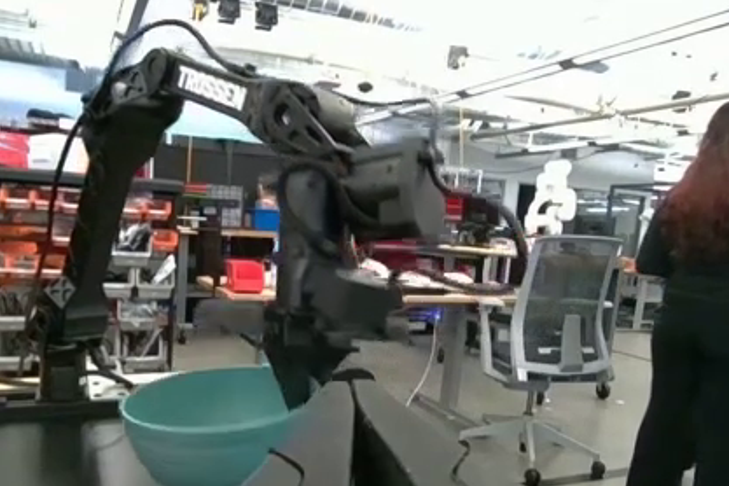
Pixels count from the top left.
How far ahead of the fingertips, along the gripper's axis, is the bowl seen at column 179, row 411?
1: 1721 mm
2: 985 mm
3: 563 mm
4: 322 mm
=> 4: 322 mm
In the camera on the hand, the bowl is how much up or down from the gripper center line?
1: 200 mm up
2: 200 mm down
=> 2: 200 mm down
Does the bowl appear on the right-hand side relative to the gripper?
1: Yes
2: No
=> 2: No
